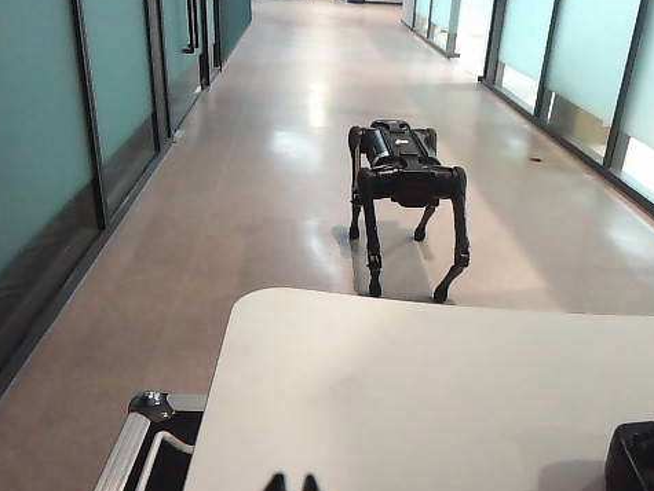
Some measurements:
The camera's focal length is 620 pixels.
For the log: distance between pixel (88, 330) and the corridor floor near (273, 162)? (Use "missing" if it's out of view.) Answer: roughly 1.67 m
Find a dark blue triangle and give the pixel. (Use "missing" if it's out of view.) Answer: missing
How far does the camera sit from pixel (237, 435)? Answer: roughly 0.44 m
